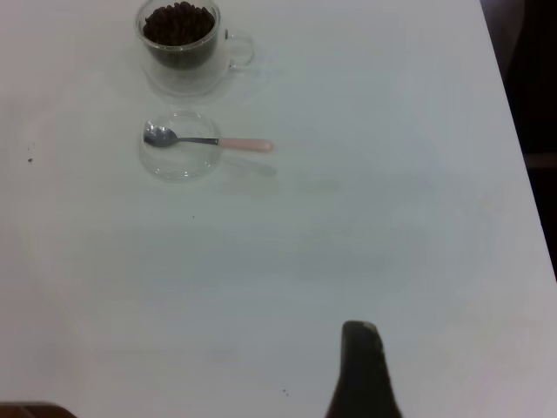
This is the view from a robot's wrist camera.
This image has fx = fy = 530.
Query: Give the depth of the surface at x=351, y=16 relative to the camera.
Result: 25.4 inches.
Query: Give the depth of the spoon at x=209, y=141 relative to the camera.
Result: 22.0 inches.
Query: Give the depth of the surface at x=91, y=288 relative to the camera.
Result: 19.0 inches.
